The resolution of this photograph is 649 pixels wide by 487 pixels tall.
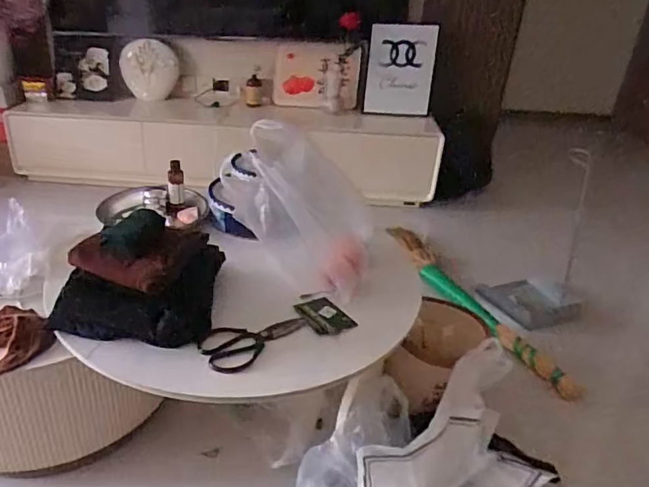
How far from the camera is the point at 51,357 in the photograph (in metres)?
0.920

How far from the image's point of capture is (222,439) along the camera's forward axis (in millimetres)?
1212

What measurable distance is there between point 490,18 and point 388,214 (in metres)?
0.996

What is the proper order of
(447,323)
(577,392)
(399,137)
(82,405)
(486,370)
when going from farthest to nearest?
(399,137) → (577,392) → (447,323) → (486,370) → (82,405)

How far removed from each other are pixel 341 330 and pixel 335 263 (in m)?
0.178

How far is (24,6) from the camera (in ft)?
6.398

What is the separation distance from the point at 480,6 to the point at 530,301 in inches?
55.14

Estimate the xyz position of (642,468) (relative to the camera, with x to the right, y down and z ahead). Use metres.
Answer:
(0.737, 0.528, 1.383)

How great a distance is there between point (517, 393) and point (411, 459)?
656 millimetres

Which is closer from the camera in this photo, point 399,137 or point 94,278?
point 94,278

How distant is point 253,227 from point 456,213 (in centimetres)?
158.3

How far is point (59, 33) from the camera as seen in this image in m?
2.185

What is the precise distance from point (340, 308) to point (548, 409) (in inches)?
31.27

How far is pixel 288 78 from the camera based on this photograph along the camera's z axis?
2.532 meters

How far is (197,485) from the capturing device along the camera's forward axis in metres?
1.155

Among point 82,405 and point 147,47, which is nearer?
point 82,405

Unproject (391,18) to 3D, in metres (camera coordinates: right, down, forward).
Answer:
(0.289, -1.006, 2.392)

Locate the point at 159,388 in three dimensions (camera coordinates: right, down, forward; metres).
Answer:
(-0.261, 0.229, 0.806)

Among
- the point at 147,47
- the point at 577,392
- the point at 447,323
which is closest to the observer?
the point at 447,323

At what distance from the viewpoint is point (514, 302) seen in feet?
5.985

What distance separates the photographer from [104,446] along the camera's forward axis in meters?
1.090

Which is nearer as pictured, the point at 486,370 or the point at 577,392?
the point at 486,370

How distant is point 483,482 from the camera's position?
1136 mm
